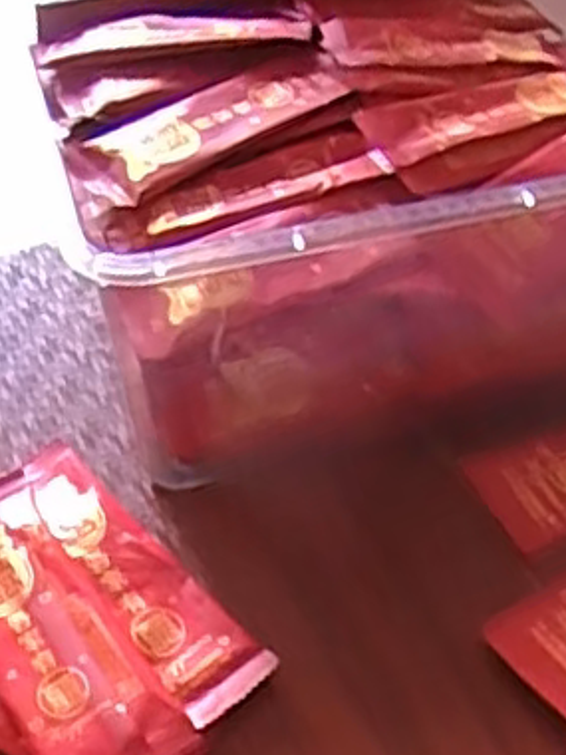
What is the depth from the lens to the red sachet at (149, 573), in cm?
42.0
